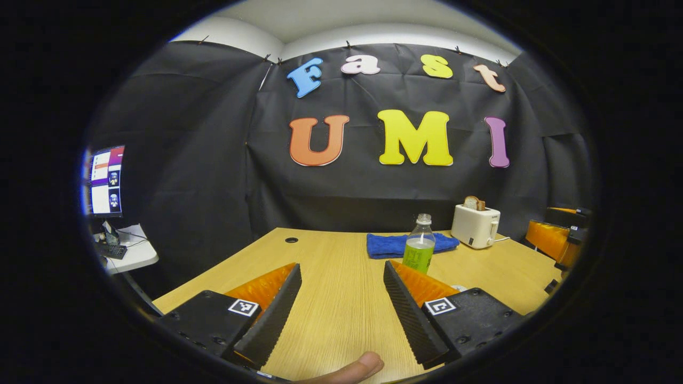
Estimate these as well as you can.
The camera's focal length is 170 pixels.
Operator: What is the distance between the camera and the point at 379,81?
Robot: It's roughly 591 mm from the lens.
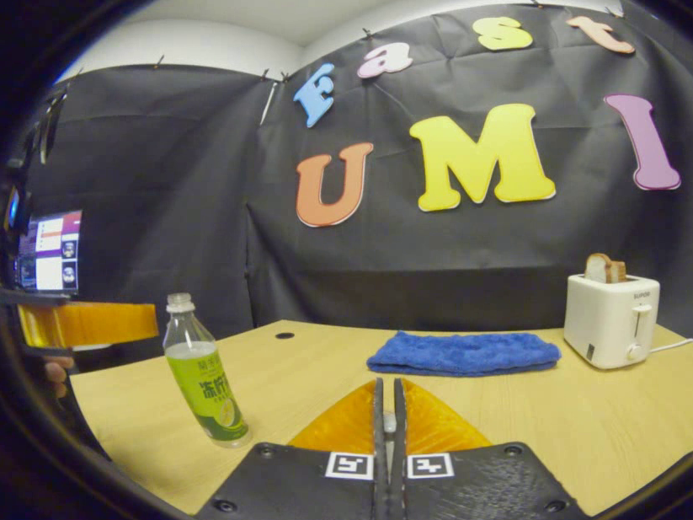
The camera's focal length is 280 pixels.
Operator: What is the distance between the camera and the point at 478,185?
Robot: It's roughly 585 mm from the lens.
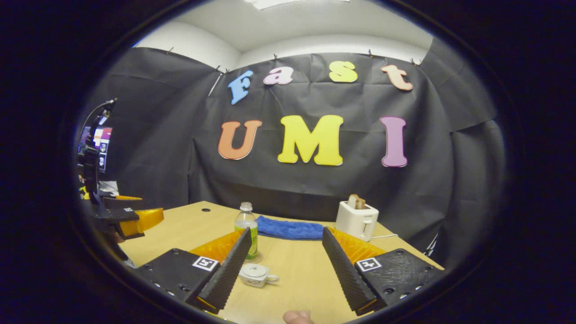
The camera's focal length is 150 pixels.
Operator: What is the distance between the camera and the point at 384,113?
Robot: It's roughly 635 mm from the lens.
